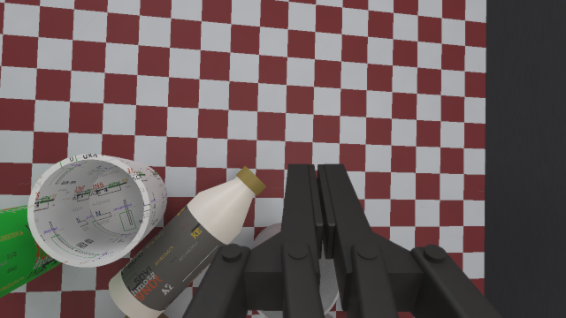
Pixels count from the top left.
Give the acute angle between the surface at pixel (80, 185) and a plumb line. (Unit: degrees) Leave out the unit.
3
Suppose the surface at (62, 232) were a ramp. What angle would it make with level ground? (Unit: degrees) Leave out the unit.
88
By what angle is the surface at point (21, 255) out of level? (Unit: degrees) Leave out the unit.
90
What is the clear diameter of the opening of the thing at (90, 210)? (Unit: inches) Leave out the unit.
3.1
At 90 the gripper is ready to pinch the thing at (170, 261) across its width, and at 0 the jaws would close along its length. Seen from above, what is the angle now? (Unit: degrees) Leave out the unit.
45
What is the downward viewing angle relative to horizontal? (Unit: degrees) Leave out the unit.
81
